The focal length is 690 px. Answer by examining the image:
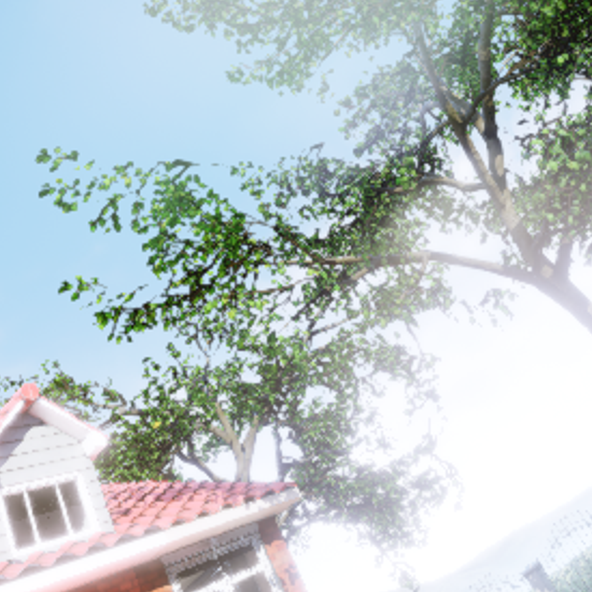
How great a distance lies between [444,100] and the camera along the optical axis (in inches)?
632

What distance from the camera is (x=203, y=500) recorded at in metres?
15.1

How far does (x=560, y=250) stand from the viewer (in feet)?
52.8

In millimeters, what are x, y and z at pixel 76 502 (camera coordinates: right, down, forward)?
(-3532, 3305, 13516)

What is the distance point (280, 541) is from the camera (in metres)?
15.2

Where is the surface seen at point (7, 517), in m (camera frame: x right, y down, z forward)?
(-4.25, 3.20, 12.45)

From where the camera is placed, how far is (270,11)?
1493 centimetres

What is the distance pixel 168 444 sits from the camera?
77.4 feet

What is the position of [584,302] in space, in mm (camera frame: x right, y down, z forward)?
(6936, 76, 15675)

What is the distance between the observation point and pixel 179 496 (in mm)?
15713

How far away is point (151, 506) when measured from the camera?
14776 mm

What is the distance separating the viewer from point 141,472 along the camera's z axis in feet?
73.9
